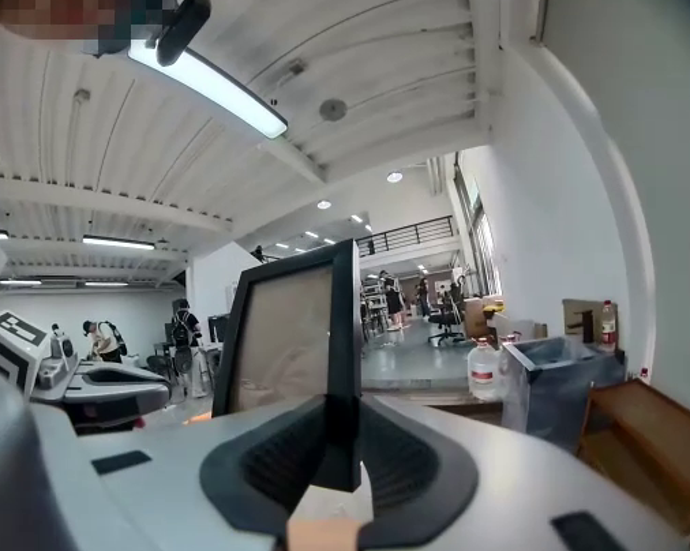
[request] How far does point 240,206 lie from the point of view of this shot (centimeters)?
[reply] 297.6cm
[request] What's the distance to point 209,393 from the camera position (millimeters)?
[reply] 2786mm
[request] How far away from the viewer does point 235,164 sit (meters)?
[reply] 2.080m
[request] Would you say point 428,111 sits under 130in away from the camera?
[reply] Yes
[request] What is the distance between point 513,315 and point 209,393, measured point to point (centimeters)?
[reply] 483.4cm
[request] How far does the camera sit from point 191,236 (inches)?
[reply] 137.3in
